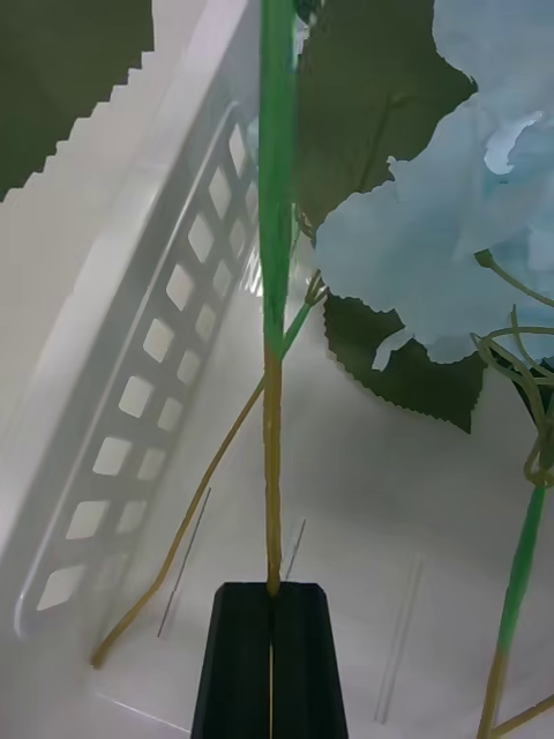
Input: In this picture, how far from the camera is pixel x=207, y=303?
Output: The camera is 23.3 centimetres from pixel x=207, y=303.
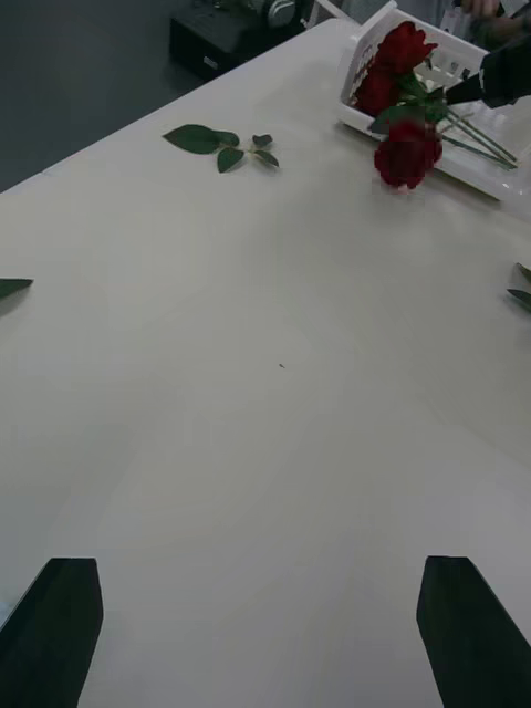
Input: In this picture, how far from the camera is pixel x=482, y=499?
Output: The camera is 40.0 centimetres from pixel x=482, y=499.
